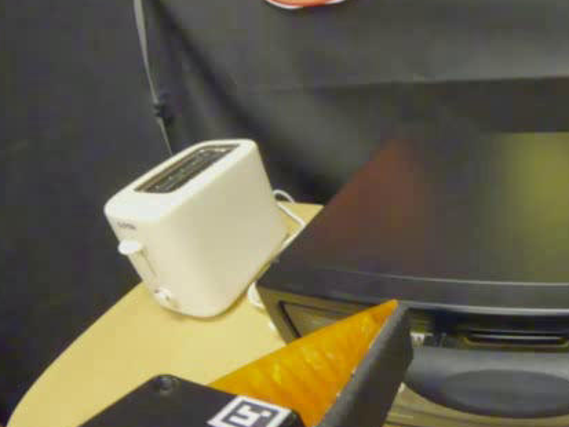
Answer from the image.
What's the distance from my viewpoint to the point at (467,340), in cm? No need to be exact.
18 cm
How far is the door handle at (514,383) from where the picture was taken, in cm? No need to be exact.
15 cm
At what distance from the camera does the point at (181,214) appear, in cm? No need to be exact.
46 cm
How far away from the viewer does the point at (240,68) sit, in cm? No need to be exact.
79 cm
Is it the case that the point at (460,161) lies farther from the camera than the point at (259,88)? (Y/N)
N
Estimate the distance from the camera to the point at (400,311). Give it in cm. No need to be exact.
15 cm
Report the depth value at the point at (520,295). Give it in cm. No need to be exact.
17 cm
